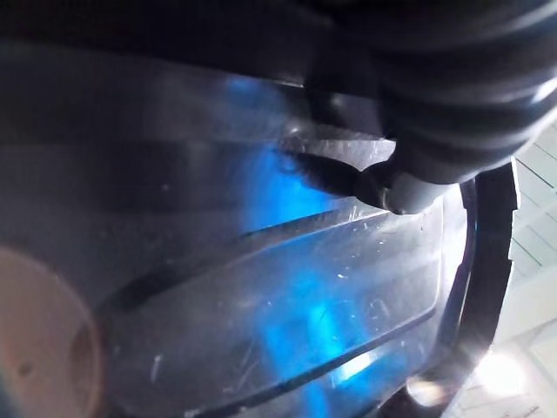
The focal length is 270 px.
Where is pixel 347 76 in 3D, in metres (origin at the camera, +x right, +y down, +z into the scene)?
(0.021, -0.050, 0.093)

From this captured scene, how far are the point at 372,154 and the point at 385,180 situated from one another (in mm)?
22

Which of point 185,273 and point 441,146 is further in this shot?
point 185,273

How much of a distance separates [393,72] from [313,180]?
0.176 ft

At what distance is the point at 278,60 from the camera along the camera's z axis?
8.1cm

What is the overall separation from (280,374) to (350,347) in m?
0.039

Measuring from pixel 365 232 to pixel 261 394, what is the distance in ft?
0.263

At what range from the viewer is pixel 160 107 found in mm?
70

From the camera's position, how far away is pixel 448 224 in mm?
160

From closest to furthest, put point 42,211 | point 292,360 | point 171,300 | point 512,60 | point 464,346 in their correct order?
point 512,60
point 42,211
point 171,300
point 292,360
point 464,346

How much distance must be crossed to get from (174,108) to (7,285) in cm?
5.8

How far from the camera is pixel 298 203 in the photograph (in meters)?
0.104

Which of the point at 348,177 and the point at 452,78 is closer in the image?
the point at 452,78

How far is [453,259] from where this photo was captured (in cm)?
17.6

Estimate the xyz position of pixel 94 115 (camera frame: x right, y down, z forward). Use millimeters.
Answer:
(-42, -24, 60)

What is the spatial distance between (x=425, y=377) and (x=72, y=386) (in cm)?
17.1

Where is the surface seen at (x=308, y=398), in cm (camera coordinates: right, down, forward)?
(1.0, 7.9, 12.6)

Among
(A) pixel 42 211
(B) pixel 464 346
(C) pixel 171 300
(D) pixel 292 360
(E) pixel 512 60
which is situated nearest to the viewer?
(E) pixel 512 60

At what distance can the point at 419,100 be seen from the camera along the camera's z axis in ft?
0.181

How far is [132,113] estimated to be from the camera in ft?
0.213

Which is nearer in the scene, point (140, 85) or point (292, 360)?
point (140, 85)

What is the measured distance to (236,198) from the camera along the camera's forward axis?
9.6 cm

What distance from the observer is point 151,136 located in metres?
0.072
